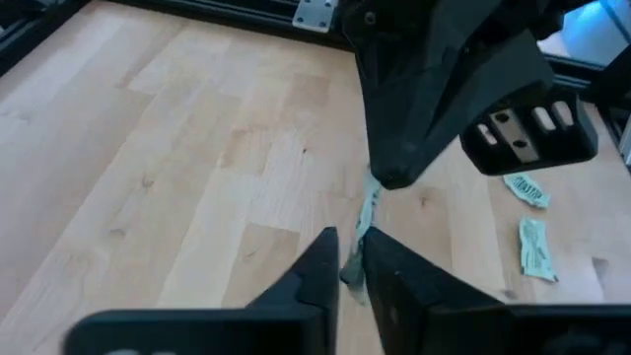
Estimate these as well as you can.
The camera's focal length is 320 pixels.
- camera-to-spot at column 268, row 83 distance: 15.5 in
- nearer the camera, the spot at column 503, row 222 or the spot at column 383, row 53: The spot at column 383, row 53
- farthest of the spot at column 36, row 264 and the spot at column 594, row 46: The spot at column 594, row 46
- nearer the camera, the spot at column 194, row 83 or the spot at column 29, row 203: The spot at column 29, row 203
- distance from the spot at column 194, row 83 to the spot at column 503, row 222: 14.6 in
